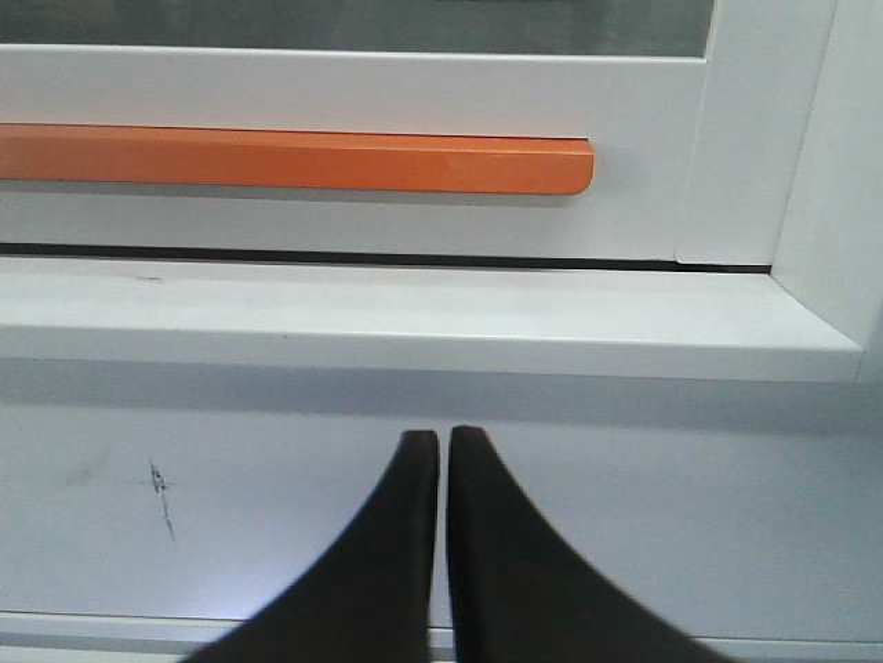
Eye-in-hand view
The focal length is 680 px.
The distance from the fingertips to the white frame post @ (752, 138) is 11 inches.
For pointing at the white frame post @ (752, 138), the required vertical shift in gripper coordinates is up.
